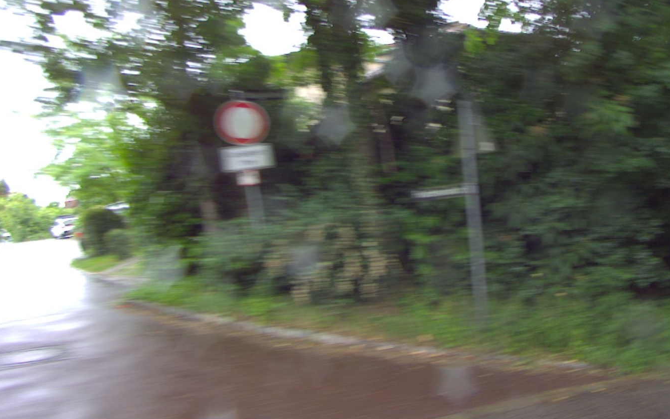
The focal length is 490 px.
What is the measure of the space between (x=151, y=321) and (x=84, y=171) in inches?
306

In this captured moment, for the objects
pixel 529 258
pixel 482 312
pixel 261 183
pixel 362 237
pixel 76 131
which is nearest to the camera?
pixel 482 312

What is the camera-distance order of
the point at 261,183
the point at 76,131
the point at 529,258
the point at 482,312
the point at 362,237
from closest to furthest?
the point at 482,312 < the point at 362,237 < the point at 529,258 < the point at 261,183 < the point at 76,131

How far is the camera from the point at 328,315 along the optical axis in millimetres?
6258

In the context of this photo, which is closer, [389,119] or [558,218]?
[558,218]

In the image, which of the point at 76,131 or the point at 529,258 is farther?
the point at 76,131

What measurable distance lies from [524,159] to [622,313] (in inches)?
88.2

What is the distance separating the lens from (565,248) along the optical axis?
669 cm

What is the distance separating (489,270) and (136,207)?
252 inches

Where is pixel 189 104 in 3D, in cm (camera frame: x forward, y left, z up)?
(697, 200, 138)

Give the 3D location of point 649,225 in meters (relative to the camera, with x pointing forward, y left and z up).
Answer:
(6.69, -4.37, -0.21)

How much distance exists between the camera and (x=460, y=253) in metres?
6.64

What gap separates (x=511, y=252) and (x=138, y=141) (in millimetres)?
6757

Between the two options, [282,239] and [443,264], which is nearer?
[282,239]

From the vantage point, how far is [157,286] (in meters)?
7.69

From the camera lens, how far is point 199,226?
9259 mm

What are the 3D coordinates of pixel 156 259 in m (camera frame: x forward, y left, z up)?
(8.90, 3.18, -0.86)

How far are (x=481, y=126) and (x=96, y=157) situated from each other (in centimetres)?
1047

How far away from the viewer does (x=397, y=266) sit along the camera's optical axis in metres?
7.13

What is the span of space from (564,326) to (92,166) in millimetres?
12328

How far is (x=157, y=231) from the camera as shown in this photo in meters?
8.96

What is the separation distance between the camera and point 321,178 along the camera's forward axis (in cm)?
748

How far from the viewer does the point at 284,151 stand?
780 cm
